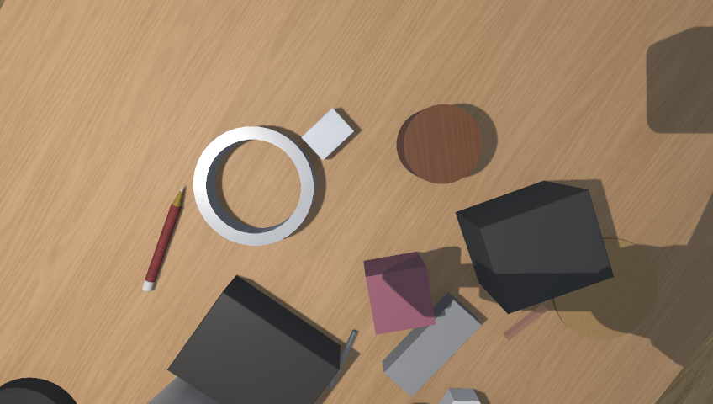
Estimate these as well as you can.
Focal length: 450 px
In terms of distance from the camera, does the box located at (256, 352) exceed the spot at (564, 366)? No.
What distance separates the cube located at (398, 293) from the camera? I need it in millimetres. 352 millimetres.
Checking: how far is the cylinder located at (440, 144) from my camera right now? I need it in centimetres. 33.7 centimetres.
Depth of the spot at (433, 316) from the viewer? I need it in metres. 0.355 metres.
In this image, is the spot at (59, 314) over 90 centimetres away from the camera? No.
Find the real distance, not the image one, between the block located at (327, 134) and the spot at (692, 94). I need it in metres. 0.312 metres.
